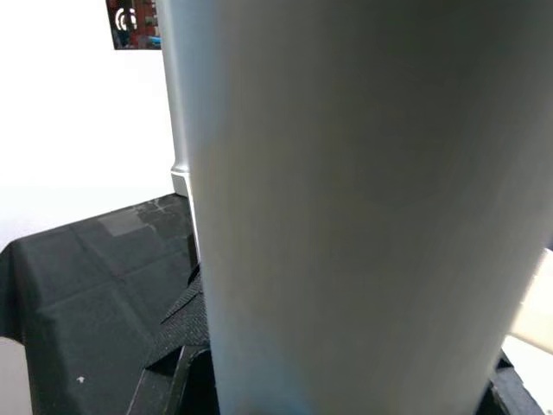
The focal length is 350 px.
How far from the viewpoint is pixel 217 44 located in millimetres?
40

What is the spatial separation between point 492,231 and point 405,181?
0.015 m

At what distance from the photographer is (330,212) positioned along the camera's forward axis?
42 mm

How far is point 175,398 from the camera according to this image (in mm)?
58

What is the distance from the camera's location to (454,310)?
0.163 ft

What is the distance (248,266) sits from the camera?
50 mm

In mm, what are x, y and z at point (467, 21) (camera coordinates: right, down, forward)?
(19, -18, 34)

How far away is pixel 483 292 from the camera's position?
5.0 cm

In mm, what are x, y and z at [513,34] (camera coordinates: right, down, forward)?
(24, -17, 36)

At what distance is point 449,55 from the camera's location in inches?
1.39

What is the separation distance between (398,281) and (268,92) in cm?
2.9

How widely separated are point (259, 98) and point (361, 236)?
20 millimetres

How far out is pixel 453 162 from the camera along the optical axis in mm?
40

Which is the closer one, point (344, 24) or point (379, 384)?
point (344, 24)

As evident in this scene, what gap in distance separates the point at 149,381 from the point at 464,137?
0.063 meters

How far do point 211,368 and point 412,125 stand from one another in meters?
0.055

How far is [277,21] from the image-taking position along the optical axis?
0.118ft

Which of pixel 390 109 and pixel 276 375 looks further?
pixel 276 375

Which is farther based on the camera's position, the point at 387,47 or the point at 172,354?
the point at 172,354

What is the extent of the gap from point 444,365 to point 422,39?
1.90 inches

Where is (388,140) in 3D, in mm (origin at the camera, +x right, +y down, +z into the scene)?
(12, -7, 38)
